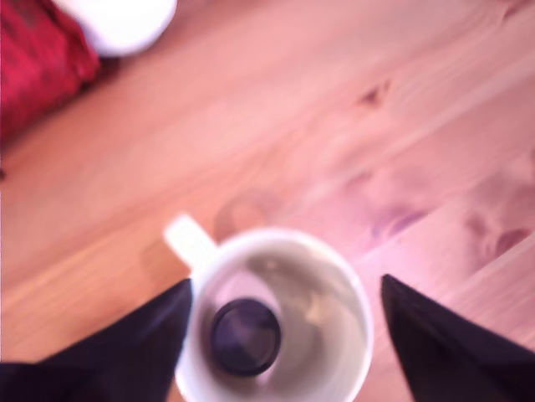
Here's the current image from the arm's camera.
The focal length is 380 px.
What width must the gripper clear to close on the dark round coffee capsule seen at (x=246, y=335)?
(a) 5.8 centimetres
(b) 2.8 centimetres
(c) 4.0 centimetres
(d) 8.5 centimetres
c
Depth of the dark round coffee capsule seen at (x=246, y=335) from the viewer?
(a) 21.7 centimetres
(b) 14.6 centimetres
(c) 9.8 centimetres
a
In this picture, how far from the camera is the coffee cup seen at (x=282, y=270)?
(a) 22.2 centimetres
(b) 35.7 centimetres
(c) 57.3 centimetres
a
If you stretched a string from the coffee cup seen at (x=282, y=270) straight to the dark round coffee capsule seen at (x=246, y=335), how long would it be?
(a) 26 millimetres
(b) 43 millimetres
b
